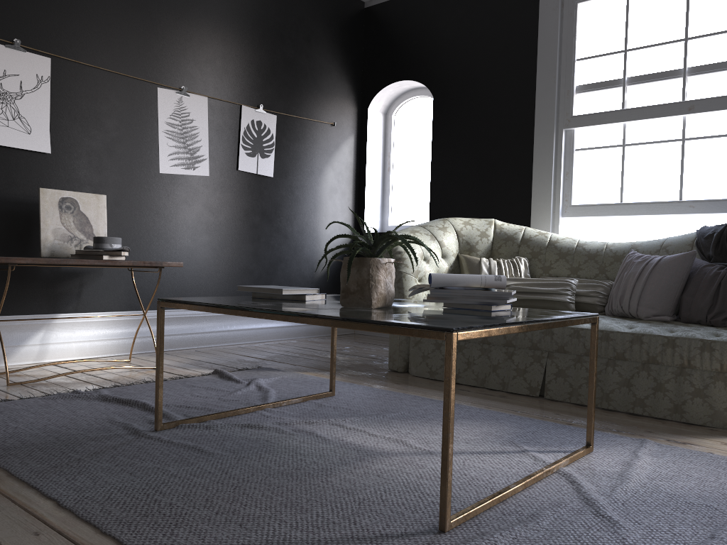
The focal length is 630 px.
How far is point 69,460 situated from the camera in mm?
2229

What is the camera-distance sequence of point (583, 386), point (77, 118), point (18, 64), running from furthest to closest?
point (77, 118) → point (18, 64) → point (583, 386)

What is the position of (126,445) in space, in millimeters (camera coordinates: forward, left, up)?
(2427, 913, -618)

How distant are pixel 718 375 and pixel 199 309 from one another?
247cm

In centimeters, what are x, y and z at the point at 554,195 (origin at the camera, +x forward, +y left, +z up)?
(523, -158, 74)

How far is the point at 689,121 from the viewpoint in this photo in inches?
182

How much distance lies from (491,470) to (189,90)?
13.4 ft

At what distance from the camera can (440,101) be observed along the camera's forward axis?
19.9 ft

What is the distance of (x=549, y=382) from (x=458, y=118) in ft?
10.4

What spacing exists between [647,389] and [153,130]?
390 cm

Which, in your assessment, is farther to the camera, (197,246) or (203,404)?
(197,246)

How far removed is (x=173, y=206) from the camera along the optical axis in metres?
5.03

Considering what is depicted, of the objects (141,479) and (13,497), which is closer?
(13,497)

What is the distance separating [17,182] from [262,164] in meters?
2.10

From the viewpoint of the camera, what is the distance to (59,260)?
3568mm

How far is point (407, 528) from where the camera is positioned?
68.4 inches

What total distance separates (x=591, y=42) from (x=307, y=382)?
140 inches

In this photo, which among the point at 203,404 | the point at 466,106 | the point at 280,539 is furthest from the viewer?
the point at 466,106

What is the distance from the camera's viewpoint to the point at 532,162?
5.46m

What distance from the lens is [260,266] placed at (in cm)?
574

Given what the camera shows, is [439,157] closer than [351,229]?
No

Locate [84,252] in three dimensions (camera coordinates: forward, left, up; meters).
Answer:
(3.94, 1.75, 0.21)

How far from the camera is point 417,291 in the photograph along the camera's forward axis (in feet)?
8.73
